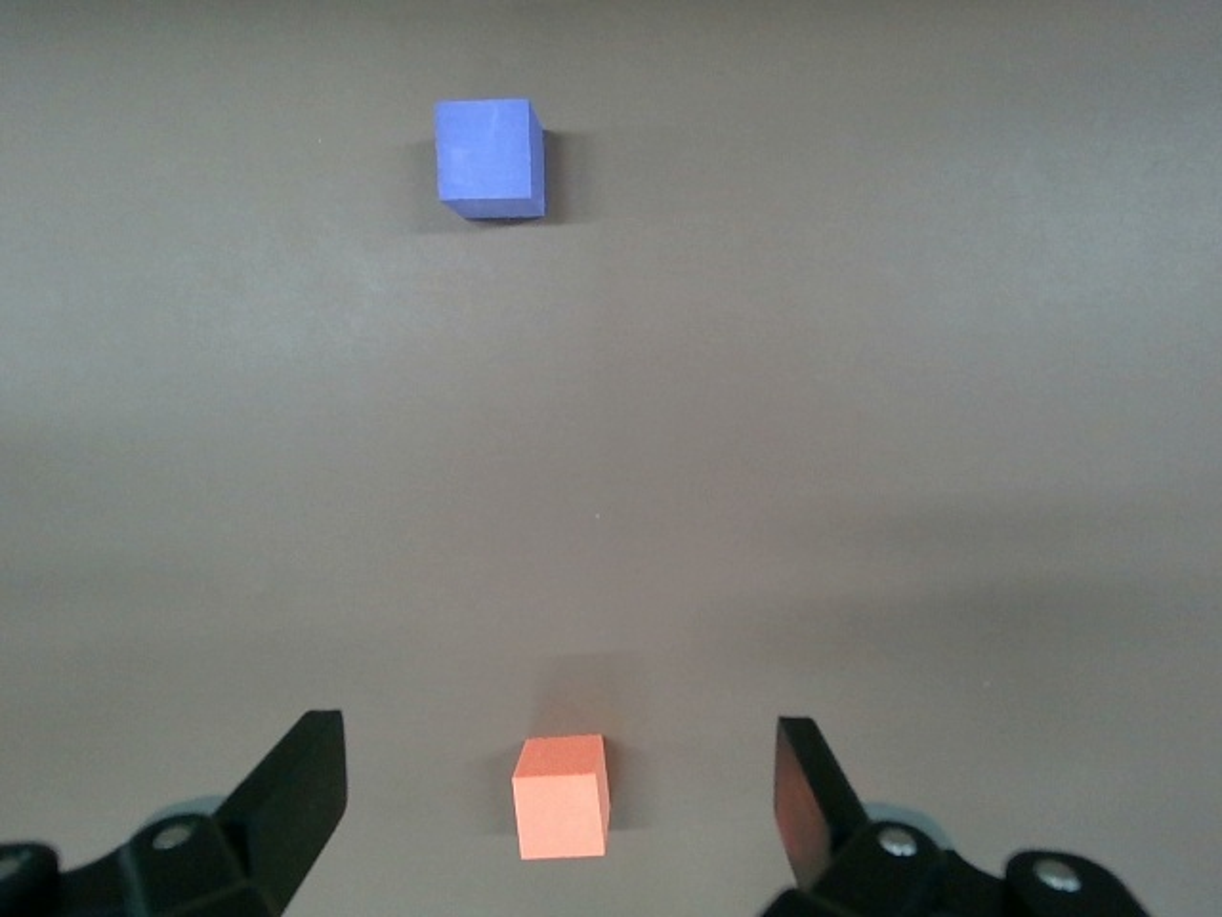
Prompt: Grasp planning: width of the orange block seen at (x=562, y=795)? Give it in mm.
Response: 67

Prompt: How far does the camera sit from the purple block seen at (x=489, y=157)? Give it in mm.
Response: 461

